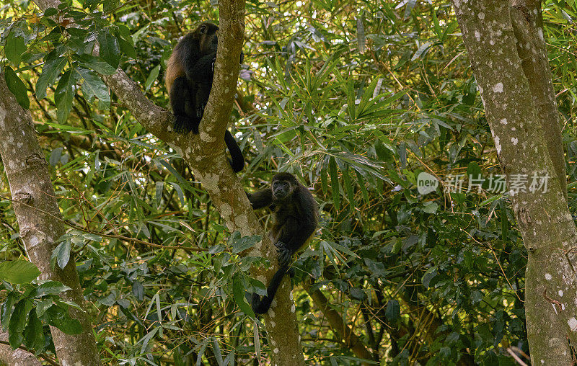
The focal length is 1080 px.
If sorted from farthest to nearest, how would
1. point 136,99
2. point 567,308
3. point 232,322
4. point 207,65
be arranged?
point 232,322, point 207,65, point 136,99, point 567,308

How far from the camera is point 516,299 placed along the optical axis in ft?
27.3

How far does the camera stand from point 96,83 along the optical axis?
384cm

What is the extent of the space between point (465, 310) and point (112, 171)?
3.21 m

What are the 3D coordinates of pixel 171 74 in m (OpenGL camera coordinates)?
(-0.83, 0.77, -7.66)

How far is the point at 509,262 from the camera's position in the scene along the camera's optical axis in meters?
7.90

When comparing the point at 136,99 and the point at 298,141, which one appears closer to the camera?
the point at 136,99

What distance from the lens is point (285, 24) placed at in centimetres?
1012

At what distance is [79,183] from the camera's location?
384 inches

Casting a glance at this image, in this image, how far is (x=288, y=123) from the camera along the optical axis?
6738 millimetres

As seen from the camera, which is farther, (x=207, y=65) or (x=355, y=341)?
(x=355, y=341)

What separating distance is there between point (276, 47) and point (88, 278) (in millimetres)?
2782

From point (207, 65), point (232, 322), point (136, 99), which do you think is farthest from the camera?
point (232, 322)

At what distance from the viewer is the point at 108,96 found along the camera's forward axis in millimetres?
3768

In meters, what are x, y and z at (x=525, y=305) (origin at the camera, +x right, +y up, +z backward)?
(1.13, -0.58, -5.13)

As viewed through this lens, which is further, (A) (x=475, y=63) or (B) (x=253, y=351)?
(B) (x=253, y=351)

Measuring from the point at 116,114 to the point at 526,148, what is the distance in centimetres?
702

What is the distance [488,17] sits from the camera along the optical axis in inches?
200

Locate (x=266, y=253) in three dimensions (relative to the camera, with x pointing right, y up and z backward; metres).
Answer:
(-0.12, -0.37, -5.74)

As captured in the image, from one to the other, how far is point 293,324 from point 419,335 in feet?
14.9

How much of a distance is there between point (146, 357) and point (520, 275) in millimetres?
2916

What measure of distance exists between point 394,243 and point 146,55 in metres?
3.39

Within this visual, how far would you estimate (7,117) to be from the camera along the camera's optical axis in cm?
539
